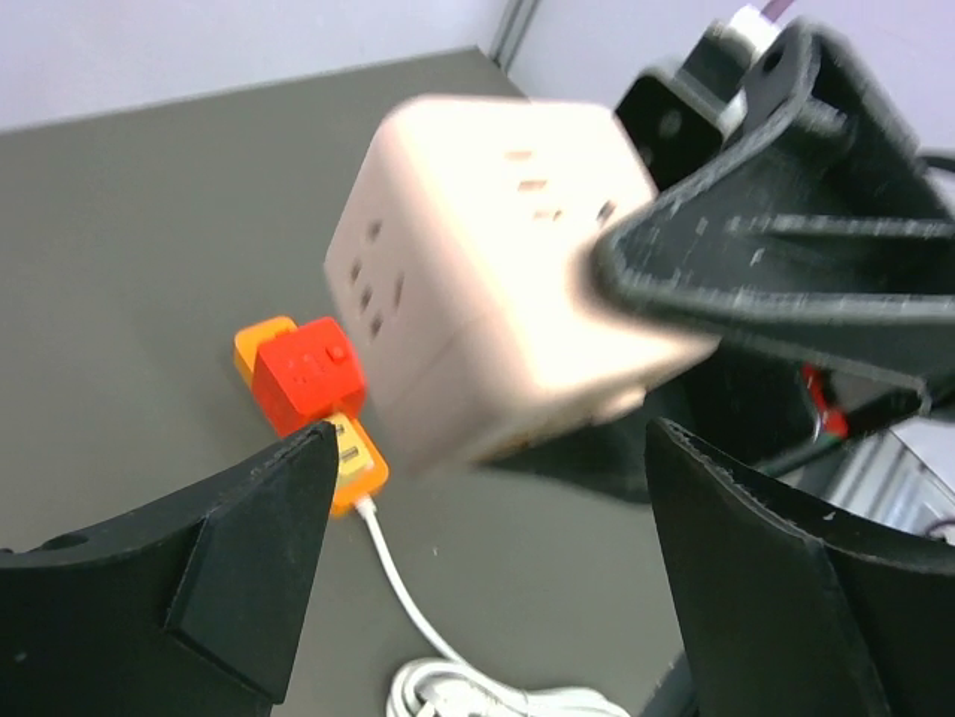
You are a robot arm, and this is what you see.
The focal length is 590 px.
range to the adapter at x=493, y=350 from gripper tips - 0.067 metres
